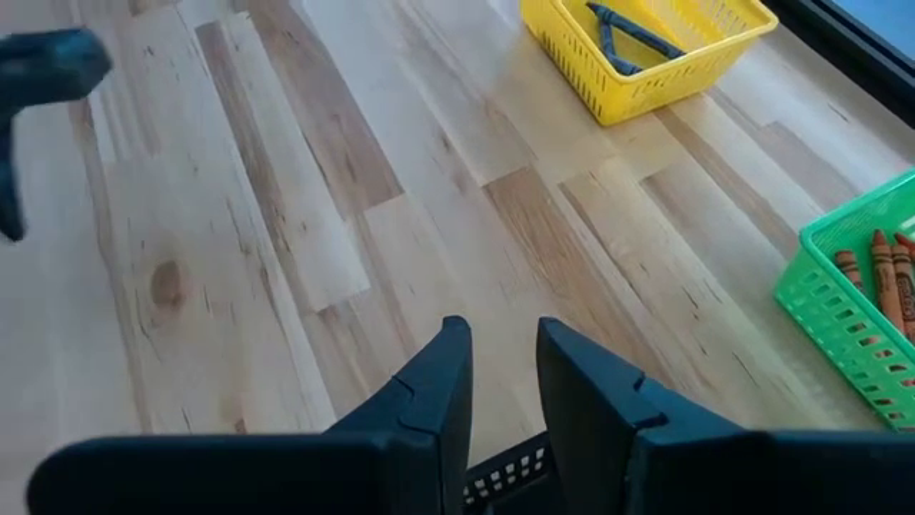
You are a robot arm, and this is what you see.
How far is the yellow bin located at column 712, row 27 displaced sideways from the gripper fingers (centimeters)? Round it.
16 centimeters right
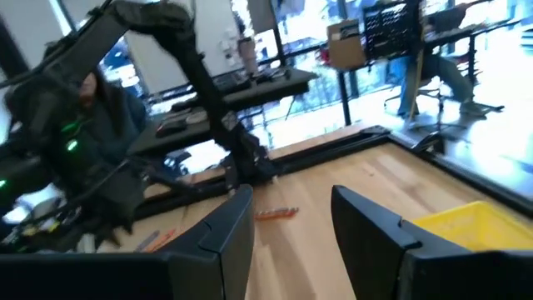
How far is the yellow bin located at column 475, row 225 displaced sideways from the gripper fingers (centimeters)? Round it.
26 centimeters right
